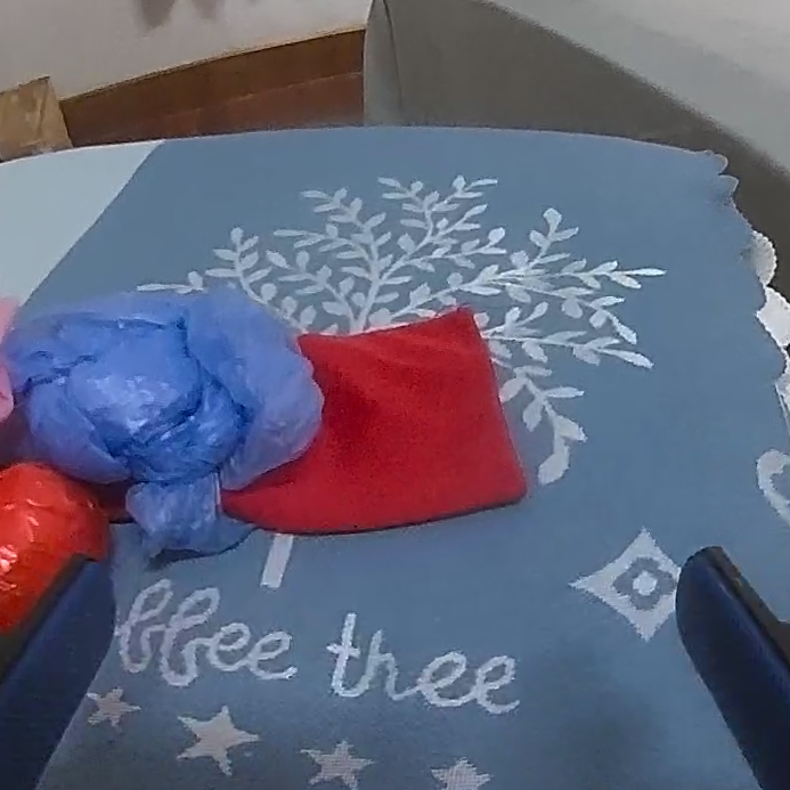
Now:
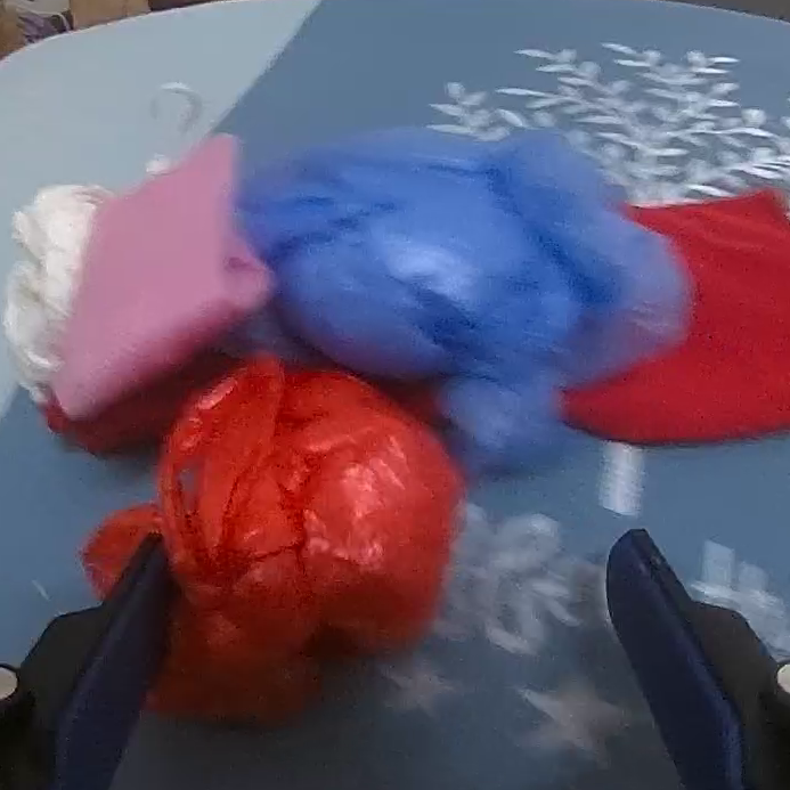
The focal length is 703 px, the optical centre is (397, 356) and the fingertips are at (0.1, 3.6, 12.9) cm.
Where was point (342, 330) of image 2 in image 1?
[56, 446]
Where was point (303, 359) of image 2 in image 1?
[37, 467]
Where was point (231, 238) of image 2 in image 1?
out of view
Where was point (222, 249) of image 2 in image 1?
out of view
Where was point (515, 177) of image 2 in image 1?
[191, 328]
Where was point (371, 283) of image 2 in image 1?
[67, 414]
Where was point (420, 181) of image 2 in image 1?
[121, 336]
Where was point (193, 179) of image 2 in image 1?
out of view
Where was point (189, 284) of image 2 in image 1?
out of view
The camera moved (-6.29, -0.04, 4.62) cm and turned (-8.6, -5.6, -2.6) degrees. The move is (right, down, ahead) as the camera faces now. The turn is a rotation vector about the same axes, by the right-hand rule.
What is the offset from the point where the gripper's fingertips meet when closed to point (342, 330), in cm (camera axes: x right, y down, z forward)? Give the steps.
Same point in image 1: (56, 446)
Lens distortion: too large to triangulate
Depth by eye ≈ 12.9 cm
Right of the camera = (x − centre x) × depth / focal length = (342 − 397) × 12.9 / 703 = -1.0 cm
Down from the camera = (y − centre y) × depth / focal length = (330 − 356) × 12.9 / 703 = -0.5 cm
Offset = (right, down, depth) − fingertips = (-1.0, -0.5, 12.9) − (0.1, 3.6, 12.9) = (-1.1, -4.1, 0.0) cm
Would closing now pinch that exact spot? no
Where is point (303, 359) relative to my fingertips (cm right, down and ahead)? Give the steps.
Same point in image 1: (37, 467)
Lens distortion: too large to triangulate
Depth by eye ≈ 13.6 cm
Right of the camera = (x − centre x) × depth / focal length = (303 − 397) × 13.6 / 703 = -1.8 cm
Down from the camera = (y − centre y) × depth / focal length = (359 − 356) × 13.6 / 703 = 0.1 cm
Offset = (right, down, depth) − fingertips = (-1.8, 0.1, 13.6) − (0.1, 3.6, 12.9) = (-1.9, -3.5, 0.7) cm
Would closing now pinch that exact spot? no
